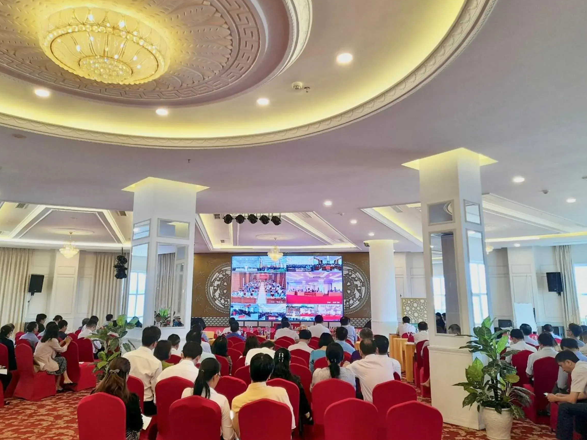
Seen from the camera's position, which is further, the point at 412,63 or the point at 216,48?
the point at 412,63

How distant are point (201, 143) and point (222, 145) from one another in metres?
0.30

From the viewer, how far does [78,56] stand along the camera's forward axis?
333 centimetres

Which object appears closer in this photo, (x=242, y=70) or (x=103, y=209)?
(x=242, y=70)

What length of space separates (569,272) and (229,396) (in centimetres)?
1573

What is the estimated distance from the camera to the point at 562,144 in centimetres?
584

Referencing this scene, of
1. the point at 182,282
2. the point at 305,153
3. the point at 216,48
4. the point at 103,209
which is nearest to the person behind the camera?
the point at 216,48

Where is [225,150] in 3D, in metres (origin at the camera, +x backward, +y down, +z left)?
(-6.14, -1.00, 0.98)

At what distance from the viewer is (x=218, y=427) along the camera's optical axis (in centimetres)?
297

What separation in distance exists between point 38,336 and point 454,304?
27.4ft

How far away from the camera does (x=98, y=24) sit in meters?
3.00

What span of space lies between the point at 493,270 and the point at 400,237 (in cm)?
543

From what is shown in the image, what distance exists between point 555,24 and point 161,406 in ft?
14.5

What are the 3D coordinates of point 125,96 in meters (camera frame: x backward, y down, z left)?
(-4.66, -1.36, 1.85)

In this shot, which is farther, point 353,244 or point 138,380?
point 353,244

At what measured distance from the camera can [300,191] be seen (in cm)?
870

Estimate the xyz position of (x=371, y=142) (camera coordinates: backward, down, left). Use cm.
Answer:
(-578, -104, -104)

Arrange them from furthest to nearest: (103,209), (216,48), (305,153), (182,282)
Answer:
(103,209)
(182,282)
(305,153)
(216,48)

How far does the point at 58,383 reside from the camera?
7519 millimetres

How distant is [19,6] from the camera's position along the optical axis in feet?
10.1

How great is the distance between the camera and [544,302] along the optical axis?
639 inches

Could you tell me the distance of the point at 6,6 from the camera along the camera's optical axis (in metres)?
3.06

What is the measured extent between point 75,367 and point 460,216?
699cm
